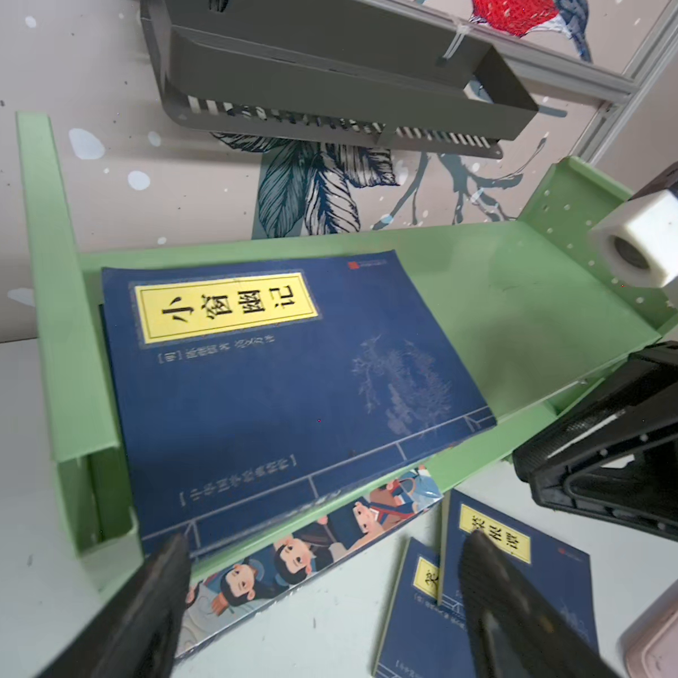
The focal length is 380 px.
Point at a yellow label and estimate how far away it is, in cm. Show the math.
Position in the image: (207, 307)
Opposite edges: (140, 315), (308, 292)
Size in the image = sqrt((308 - 140)^2 + (315 - 292)^2) = 170 px
True size: about 9.1 cm
Depth = focal length * true size / size in the image = 380 * 9.1 / 170 = 20.3 cm
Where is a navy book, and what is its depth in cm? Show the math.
Position in the image: (293, 382)
Opposite edges: (280, 260), (320, 501)
Size in the image = sqrt((320 - 280)^2 + (501 - 260)^2) = 244 px
True size: about 12.9 cm
Depth = focal length * true size / size in the image = 380 * 12.9 / 244 = 20.1 cm
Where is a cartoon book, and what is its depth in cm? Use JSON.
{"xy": [229, 596], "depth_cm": 25.1}
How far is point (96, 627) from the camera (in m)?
0.066
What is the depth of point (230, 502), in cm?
15.1
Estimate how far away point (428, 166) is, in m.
0.650
